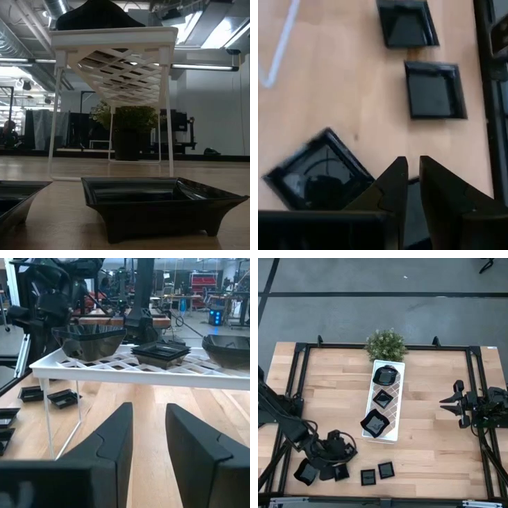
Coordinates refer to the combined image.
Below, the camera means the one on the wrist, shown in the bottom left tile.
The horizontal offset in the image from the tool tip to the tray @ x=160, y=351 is 1.3 inches to the right.
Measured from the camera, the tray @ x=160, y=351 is 13.1 inches away.
